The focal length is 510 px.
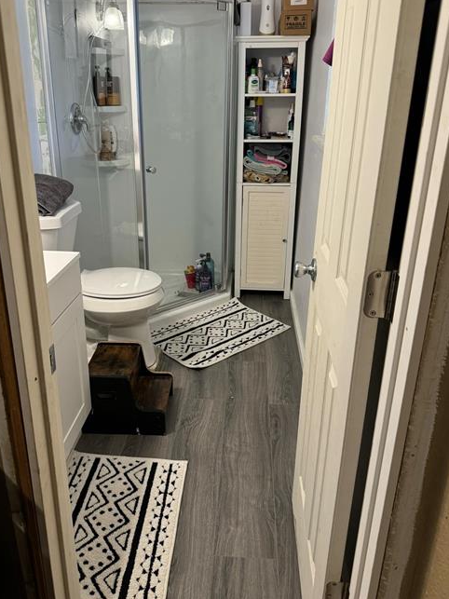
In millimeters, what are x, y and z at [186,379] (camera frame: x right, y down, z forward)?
(-194, 409, 2611)

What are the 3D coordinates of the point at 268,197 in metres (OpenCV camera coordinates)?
(0.29, -0.67, 3.34)

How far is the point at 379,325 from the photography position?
3.37 feet

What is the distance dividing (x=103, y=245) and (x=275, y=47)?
5.35 ft

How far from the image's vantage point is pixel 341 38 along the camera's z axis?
125 centimetres

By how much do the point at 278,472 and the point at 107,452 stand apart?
0.69 m

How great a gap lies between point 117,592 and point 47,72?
2415 mm

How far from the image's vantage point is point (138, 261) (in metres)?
3.09

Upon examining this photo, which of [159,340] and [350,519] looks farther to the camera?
[159,340]

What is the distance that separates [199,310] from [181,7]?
6.07 ft

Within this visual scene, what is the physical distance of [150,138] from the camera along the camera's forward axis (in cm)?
310

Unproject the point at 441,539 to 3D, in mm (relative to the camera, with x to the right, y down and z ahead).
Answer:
(356, 394, 858)

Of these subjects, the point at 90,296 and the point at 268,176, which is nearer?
the point at 90,296

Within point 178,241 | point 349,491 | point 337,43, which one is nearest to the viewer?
point 349,491

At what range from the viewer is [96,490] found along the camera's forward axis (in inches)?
74.3

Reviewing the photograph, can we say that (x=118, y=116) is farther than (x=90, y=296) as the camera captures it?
Yes

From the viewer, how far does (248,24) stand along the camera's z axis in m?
3.14

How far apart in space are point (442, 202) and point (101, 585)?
146 centimetres

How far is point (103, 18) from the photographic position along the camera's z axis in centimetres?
267

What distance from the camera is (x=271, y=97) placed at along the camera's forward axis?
3315 millimetres

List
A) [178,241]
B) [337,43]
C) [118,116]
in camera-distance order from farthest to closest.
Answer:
[178,241] → [118,116] → [337,43]

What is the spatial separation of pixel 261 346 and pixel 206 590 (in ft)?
5.07

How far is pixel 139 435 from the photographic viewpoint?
2200 millimetres
